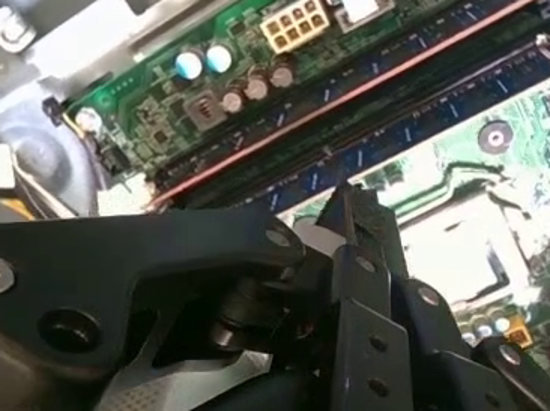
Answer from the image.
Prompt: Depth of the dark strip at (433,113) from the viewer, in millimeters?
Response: 176 mm.

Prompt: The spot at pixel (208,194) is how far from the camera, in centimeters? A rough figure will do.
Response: Roughly 21 cm from the viewpoint.

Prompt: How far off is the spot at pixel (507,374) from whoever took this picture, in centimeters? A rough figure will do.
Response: 10 cm.

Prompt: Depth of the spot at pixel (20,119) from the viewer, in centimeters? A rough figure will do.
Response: 23 cm or so.

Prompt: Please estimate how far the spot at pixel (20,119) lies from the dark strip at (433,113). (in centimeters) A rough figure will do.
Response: Straight line: 15 cm.

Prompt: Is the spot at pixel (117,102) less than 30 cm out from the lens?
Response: Yes.

